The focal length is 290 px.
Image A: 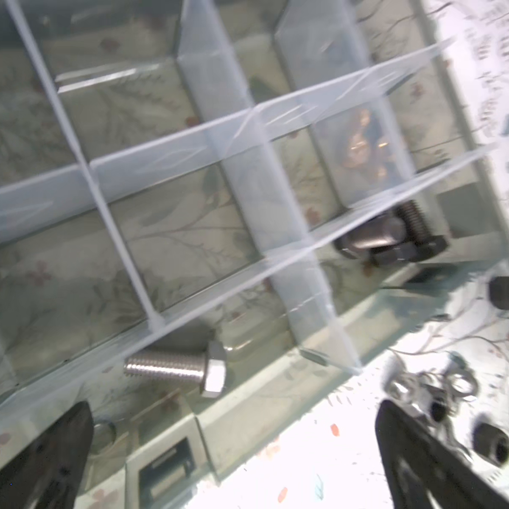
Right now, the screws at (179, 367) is 54 millimeters from the gripper tips.
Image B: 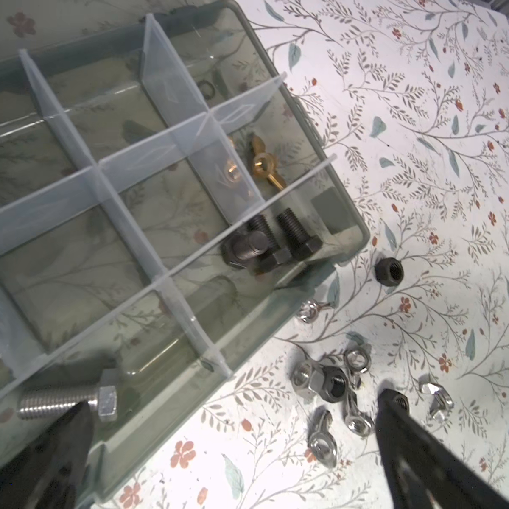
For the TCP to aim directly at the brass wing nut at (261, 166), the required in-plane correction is 24 millimeters right and 42 millimeters up.
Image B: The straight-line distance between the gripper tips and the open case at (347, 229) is 176 millimeters.
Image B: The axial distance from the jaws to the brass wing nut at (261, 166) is 179 millimeters.
